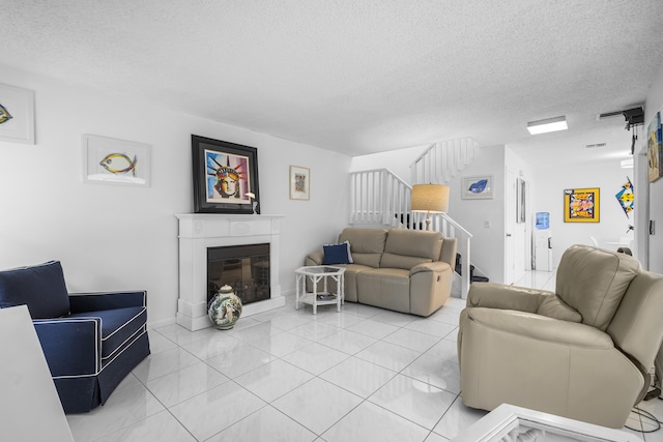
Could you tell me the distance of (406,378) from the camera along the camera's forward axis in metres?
2.35

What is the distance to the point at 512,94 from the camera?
3.05m

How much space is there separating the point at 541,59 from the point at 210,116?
3.37 meters

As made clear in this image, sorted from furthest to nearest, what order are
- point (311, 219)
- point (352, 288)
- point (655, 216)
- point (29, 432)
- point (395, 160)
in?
point (395, 160), point (311, 219), point (352, 288), point (655, 216), point (29, 432)

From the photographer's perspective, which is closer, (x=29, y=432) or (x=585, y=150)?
(x=29, y=432)

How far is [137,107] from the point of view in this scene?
10.7ft

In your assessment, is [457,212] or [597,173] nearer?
[457,212]

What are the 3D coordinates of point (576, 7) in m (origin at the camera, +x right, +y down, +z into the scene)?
(1.41, -1.23, 1.78)

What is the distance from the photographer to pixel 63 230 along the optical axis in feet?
9.20

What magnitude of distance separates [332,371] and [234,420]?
835 mm

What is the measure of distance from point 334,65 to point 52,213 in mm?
2776

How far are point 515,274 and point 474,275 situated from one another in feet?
4.39

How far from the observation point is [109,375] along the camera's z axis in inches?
82.8

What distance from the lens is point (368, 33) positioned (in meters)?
2.05

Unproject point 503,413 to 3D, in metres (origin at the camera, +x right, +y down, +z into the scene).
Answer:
(0.53, 0.59, 0.94)

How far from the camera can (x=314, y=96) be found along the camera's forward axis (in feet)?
10.3

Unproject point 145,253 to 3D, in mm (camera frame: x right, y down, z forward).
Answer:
(-2004, 346, 3336)

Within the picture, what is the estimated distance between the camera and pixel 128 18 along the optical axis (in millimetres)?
1886

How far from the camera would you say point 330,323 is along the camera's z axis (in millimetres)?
3604

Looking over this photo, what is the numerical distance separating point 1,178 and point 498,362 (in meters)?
3.91

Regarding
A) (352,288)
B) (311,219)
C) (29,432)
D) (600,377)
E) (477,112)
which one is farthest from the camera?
(311,219)

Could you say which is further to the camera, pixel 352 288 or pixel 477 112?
pixel 352 288

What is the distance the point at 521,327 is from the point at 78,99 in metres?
4.04
